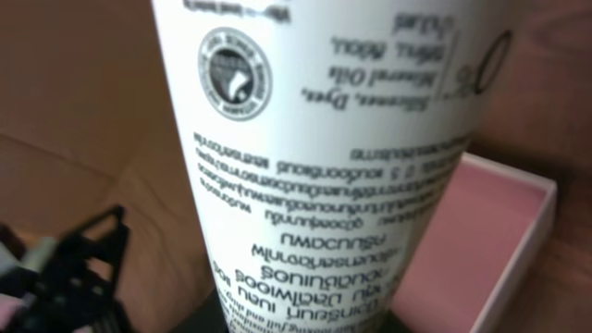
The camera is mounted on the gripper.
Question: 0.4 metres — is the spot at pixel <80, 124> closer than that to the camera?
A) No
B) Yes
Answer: A

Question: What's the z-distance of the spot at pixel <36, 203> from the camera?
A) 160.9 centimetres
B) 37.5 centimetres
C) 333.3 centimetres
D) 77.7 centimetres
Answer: D

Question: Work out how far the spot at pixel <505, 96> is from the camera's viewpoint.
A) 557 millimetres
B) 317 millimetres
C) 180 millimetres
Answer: B

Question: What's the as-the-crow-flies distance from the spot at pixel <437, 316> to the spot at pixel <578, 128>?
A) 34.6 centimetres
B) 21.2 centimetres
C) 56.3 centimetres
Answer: B

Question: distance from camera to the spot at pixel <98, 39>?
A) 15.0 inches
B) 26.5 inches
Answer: B

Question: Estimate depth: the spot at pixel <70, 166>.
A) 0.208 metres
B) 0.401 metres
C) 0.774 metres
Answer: C

